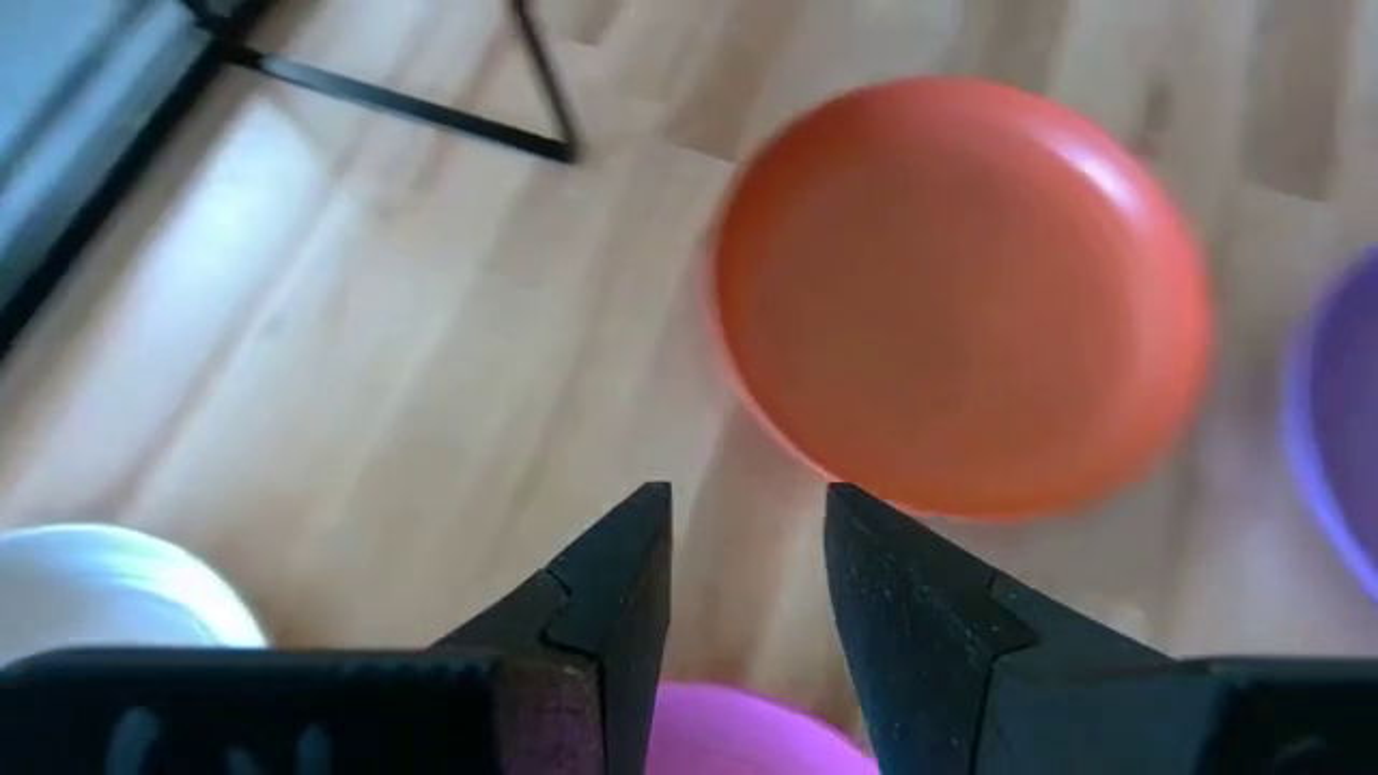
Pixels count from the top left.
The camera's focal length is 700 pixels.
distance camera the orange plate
12.0 in.

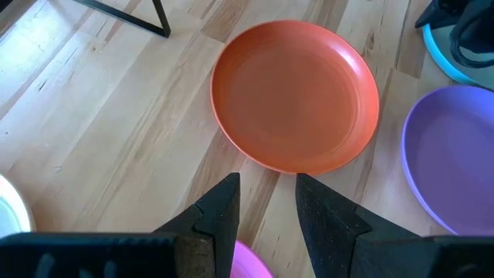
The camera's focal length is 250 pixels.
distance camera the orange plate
12.4 in.

